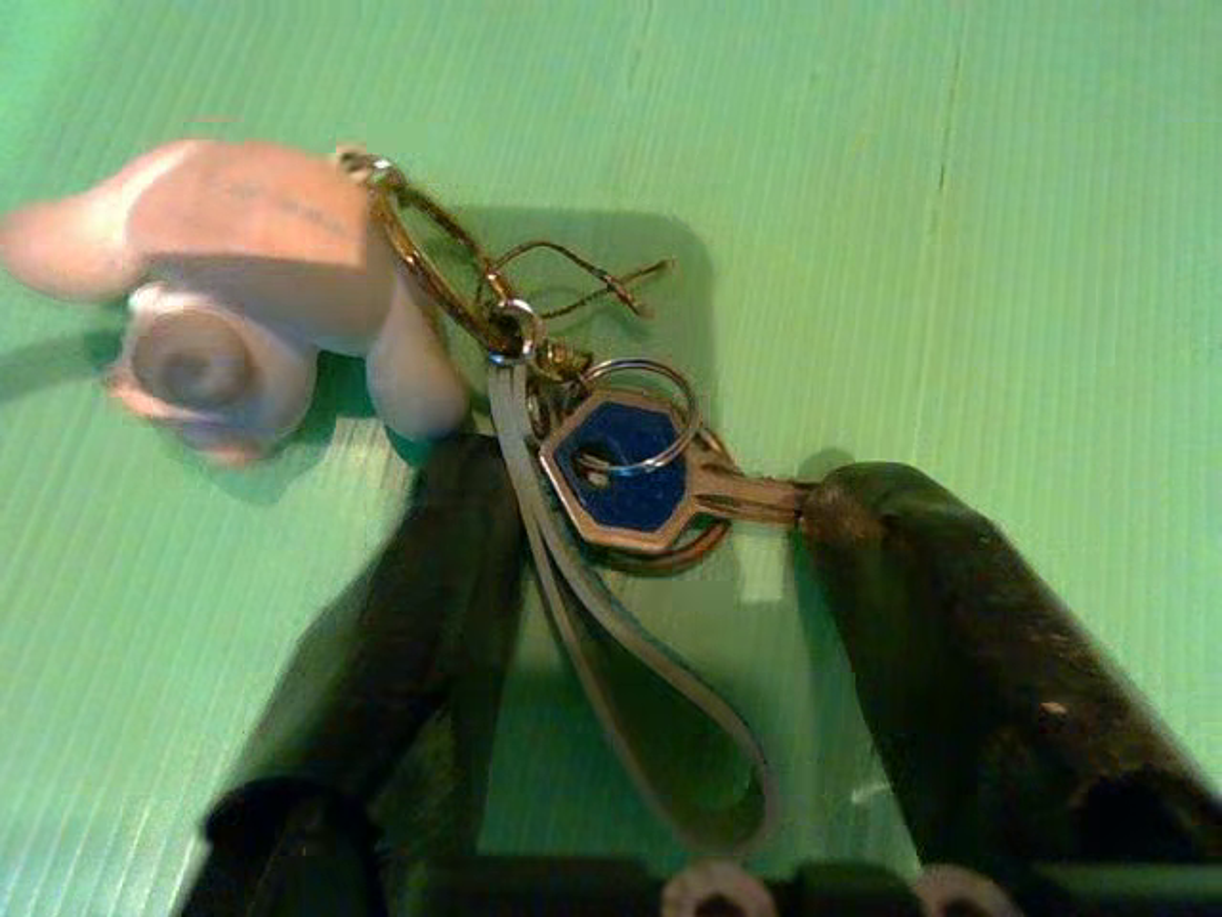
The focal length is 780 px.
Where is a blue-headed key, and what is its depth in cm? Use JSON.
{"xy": [621, 428], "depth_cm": 9.8}
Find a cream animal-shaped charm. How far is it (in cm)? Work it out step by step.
Pixel: (249, 253)
Edge pixels: (155, 149), (283, 437)
Size in pixels = √((283 − 155)² + (437 − 149)²) = 315 px
Real size ≈ 3.4 cm
Depth = focal length × real size ÷ size in pixels = 780 × 3.4 ÷ 315 = 8.4 cm
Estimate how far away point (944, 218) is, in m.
0.130
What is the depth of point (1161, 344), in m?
0.127
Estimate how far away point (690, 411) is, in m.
0.102
